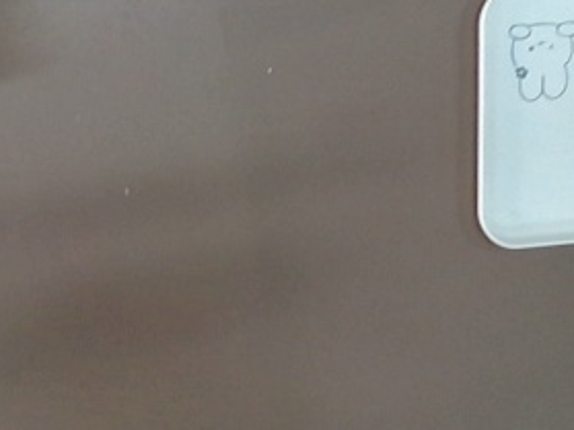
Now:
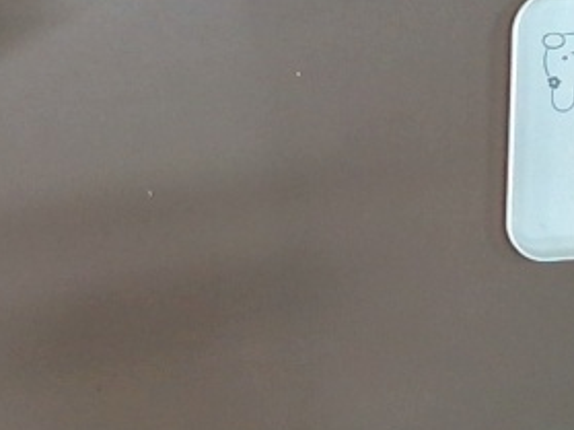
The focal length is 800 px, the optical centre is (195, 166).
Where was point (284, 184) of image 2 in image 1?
[259, 179]
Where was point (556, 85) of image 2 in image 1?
[523, 75]
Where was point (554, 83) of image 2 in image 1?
[521, 73]
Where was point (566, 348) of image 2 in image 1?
[540, 333]
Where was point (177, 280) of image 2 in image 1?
[156, 277]
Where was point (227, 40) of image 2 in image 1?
[198, 38]
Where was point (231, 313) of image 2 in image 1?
[210, 308]
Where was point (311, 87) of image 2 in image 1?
[283, 83]
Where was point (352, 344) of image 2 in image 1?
[330, 335]
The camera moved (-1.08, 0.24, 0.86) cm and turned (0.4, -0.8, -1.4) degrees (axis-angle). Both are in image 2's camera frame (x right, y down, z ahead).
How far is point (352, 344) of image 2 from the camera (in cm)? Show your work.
Match in image 1: (330, 335)
Lens distortion: small
Without the rotation = (330, 335) rotated by (-0.4, 0.8, 1.4) degrees = (337, 345)
Parallax in x = 337 - 352 = -15 px
Pixels from centre = 337 - 195 = 142 px
Depth = (focal length * move right - pixels from centre * move ahead) / parallax = (800 * (-1.08) - 142 * 0.86) / (-15) = (-864 - 122.12) / (-15) = -986.12 / (-15) = 65.7 cm
